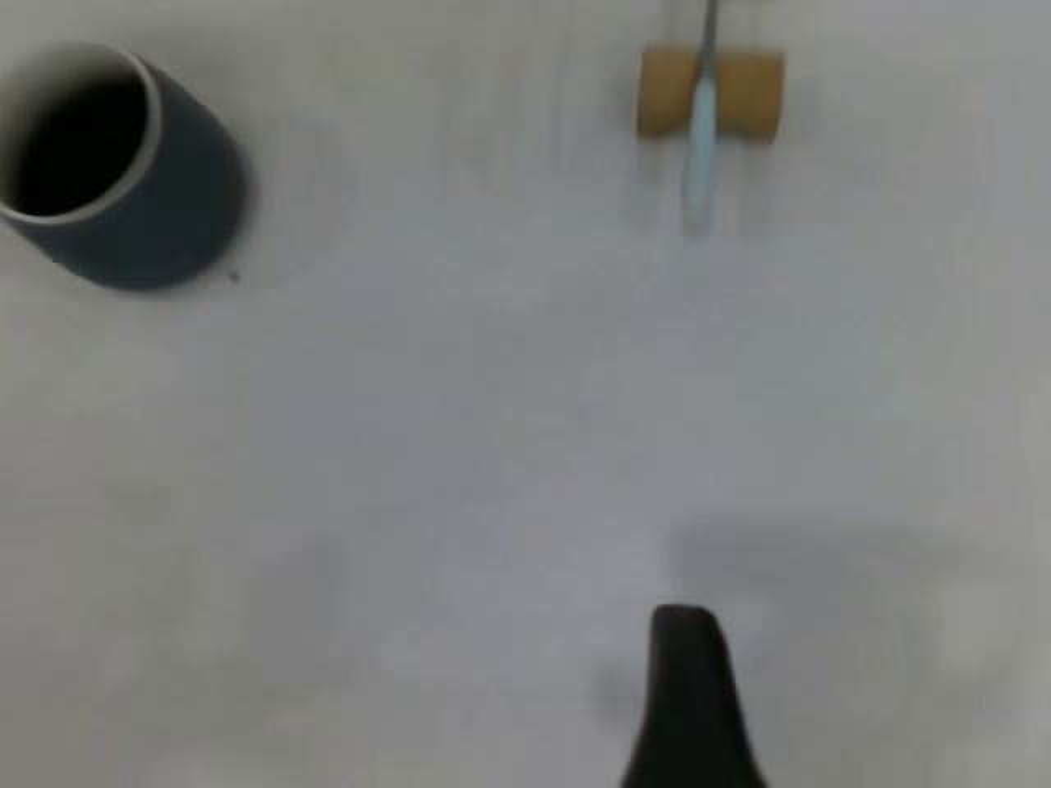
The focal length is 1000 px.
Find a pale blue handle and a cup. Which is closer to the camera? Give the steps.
Pale blue handle: pixel (698, 184), depth ≈ 44.7 cm
Cup: pixel (155, 222), depth ≈ 40.3 cm
Compare the depths: 40.3 < 44.7
Answer: cup
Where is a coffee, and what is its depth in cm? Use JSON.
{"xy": [86, 138], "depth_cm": 43.6}
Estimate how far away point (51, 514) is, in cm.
44.9
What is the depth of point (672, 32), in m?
0.47
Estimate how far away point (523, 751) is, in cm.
41.4
